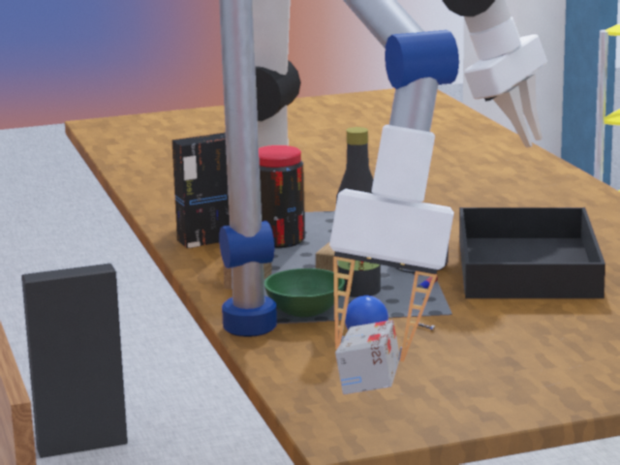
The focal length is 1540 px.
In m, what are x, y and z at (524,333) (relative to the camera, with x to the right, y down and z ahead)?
(0.278, 0.131, 1.996)

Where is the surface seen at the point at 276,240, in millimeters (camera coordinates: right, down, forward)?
(-50, 12, 2317)

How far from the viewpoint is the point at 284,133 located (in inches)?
101.65

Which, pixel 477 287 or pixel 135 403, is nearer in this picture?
pixel 477 287

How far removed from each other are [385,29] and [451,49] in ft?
0.254

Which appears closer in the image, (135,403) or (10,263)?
(135,403)

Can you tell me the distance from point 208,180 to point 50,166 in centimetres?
386.0

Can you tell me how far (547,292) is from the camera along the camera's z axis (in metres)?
2.107

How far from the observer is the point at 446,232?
1.531 m

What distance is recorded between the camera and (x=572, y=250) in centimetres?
228.4

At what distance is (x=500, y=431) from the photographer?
68.15 inches

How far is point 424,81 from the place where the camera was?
4.993ft

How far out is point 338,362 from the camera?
146.7cm

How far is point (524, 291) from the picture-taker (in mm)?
2108

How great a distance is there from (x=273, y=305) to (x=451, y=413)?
1.104 feet

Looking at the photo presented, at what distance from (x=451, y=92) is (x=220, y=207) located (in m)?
4.833

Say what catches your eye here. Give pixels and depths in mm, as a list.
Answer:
- bin (530, 245): 2309 mm

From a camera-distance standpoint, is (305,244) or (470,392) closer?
(470,392)
